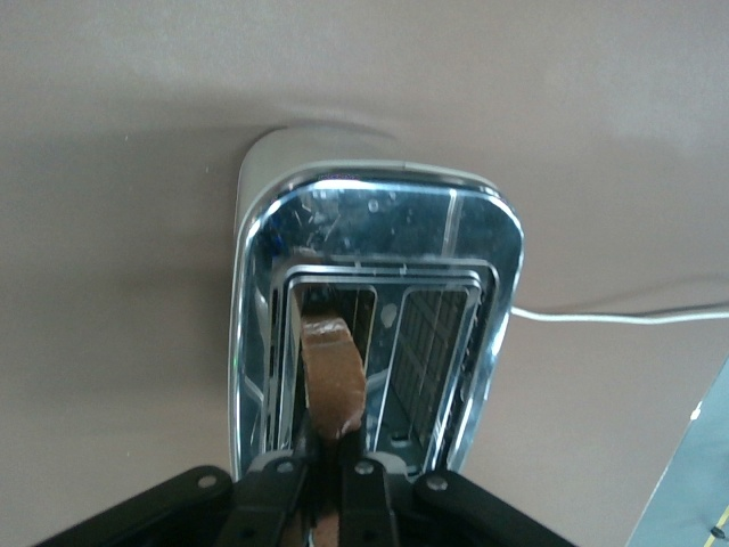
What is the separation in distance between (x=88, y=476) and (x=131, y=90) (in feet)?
1.221

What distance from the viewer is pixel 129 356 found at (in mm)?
397

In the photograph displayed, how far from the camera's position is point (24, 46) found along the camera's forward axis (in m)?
0.291

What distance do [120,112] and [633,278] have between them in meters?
0.548

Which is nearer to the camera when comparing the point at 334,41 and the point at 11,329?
the point at 334,41

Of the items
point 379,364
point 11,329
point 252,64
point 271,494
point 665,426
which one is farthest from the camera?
point 665,426

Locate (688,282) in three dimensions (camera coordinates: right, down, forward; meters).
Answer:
(0.400, 0.008, 0.543)

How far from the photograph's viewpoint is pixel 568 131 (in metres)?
0.419

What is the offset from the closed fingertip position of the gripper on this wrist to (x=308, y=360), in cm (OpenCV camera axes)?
(-1.2, -2.7, 0.6)

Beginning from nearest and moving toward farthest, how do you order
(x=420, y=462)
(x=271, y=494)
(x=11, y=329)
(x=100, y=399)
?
(x=271, y=494)
(x=420, y=462)
(x=11, y=329)
(x=100, y=399)

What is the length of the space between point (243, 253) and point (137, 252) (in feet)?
0.680

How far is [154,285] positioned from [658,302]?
572mm

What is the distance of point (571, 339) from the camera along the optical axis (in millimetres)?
531

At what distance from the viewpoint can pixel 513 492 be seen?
0.627 m

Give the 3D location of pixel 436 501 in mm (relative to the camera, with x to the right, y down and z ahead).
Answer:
(16, 53, 103)

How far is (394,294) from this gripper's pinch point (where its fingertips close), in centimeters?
8.3

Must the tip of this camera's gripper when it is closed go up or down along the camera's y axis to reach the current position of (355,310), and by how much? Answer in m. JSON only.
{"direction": "up", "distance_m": 0.041}

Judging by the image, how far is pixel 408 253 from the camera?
0.217m

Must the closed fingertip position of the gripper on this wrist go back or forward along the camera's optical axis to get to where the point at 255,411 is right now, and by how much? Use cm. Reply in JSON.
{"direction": "forward", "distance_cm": 7.2}

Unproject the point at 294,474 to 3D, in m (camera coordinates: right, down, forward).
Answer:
(-0.019, 0.052, 0.115)

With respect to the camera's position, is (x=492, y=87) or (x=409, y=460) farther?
(x=492, y=87)

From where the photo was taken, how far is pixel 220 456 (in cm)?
46.8

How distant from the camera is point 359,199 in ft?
0.667

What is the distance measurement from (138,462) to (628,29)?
62.5cm

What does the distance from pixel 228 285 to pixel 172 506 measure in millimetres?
307

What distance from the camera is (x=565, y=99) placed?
405 millimetres

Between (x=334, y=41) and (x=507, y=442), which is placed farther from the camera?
(x=507, y=442)
